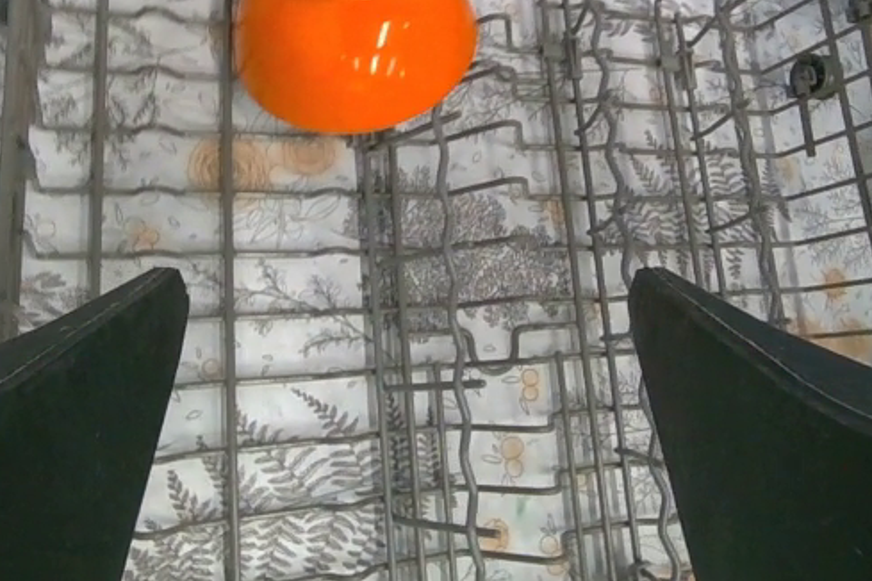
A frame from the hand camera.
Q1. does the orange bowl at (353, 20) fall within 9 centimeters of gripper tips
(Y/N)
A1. N

